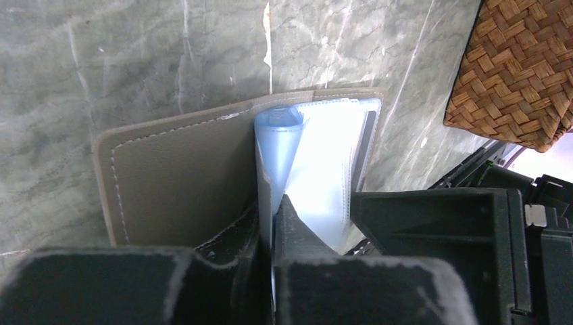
Lateral offset, tool tip to the brown wicker tray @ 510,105? Round it. Answer: 7 inches right, roughly.
What depth would a depth sensor at the camera report for the brown wicker tray? Round it. Answer: The camera is 9 inches from the brown wicker tray.
Is the card holder @ 176,166 on the gripper's right or left side? Answer: Left for the card holder @ 176,166.
